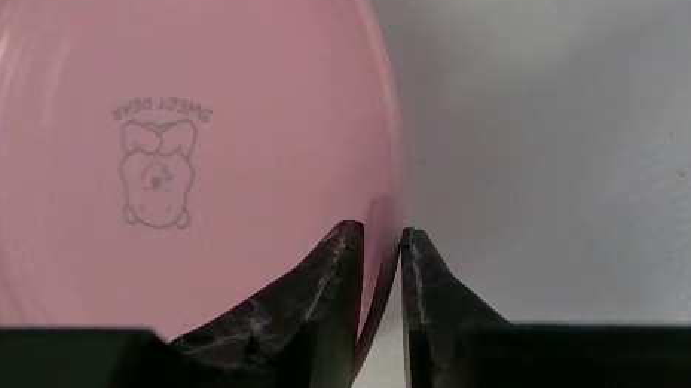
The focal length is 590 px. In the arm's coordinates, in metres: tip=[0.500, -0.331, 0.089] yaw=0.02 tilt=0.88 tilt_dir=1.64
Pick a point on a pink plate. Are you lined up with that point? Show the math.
Pink plate: pixel (162, 109)
Going straight down, the gripper lands at: (398, 219)
Offset right in the image: about -0.081 m
Offset up in the image: about 0.039 m
Image right, in the arm's axes = (cos(yaw), sin(yaw)) = (cos(0.02), sin(0.02)) = (1.000, 0.020)
Image up, in the arm's axes = (-sin(yaw), cos(yaw)) = (-0.020, 1.000)
Move = offset right * image right + offset up * image up = -0.081 * (1.000, 0.020) + 0.039 * (-0.020, 1.000) = (-0.082, 0.037) m
Target = tip + move = (0.500, -0.331) + (-0.082, 0.037) = (0.418, -0.294) m
Length of the move = sqrt((-0.082)^2 + 0.037^2) = 0.090 m
Lined up (within 0.02 m)? 0.090 >= 0.02, so no
